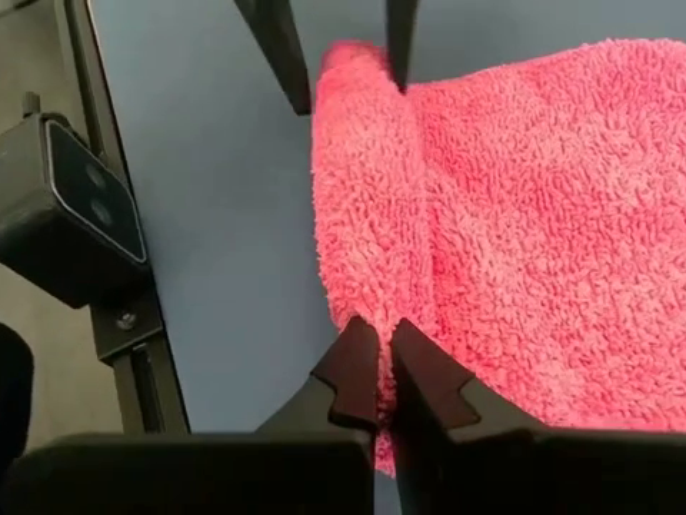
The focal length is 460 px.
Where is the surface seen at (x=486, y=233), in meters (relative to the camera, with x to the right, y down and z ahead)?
(0.048, -0.008, 0.156)

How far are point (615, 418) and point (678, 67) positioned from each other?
0.133 meters

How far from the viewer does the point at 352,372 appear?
0.075 metres

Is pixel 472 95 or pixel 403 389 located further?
pixel 472 95

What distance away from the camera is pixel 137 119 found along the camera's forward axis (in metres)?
0.235

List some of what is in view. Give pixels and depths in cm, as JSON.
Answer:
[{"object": "towel", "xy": [540, 229], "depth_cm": 15.6}]

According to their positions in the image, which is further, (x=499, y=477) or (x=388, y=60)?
(x=388, y=60)

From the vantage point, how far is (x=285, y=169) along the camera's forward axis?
0.201 meters

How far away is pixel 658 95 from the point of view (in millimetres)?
172

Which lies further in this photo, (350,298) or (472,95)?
(472,95)

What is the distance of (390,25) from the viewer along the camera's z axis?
0.168 meters

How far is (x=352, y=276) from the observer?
0.377 feet

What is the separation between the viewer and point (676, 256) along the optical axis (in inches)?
5.77

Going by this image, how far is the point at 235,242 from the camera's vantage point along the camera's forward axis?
0.184 meters

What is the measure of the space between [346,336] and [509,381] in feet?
0.215

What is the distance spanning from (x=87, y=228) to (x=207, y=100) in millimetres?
126

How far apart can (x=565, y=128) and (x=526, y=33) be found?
0.077 meters

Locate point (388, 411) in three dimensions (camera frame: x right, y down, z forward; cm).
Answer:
(0.8, 2.9, 8.7)
